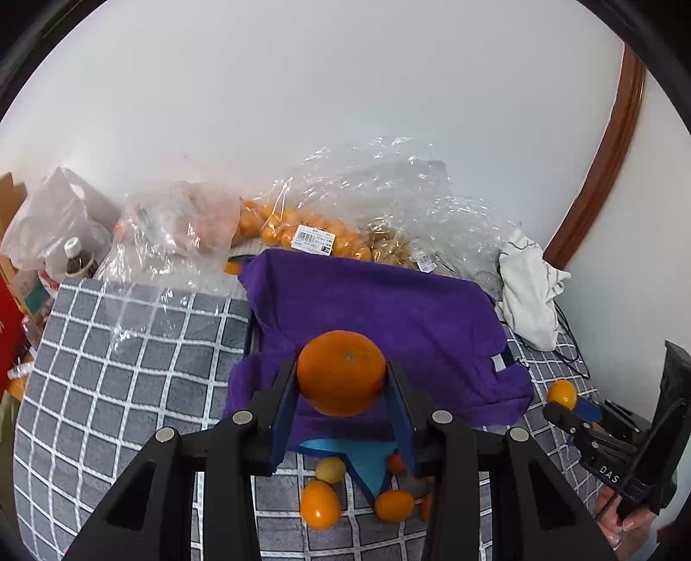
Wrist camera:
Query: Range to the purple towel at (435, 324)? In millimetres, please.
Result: Around 345 mm.
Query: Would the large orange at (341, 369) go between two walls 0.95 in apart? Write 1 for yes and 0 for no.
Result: 0
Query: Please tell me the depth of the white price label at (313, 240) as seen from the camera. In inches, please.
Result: 14.6 in.
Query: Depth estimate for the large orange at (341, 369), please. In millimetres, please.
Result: That's 105 mm.
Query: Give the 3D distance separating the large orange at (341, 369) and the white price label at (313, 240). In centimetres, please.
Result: 29.3 cm
